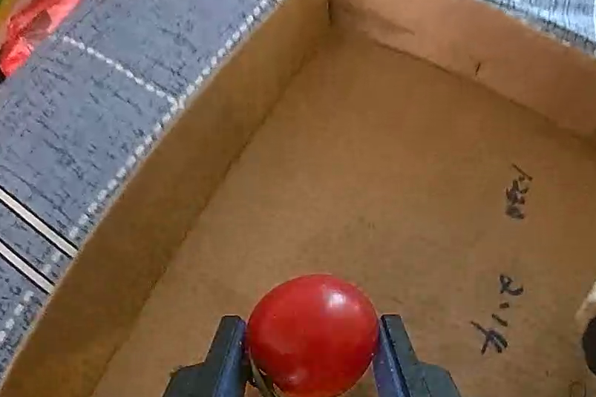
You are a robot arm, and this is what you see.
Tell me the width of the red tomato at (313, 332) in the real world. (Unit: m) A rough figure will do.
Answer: around 0.03 metres
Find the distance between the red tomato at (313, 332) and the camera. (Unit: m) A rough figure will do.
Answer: around 0.10 metres
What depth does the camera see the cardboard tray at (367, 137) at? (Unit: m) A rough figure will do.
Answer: around 0.17 metres
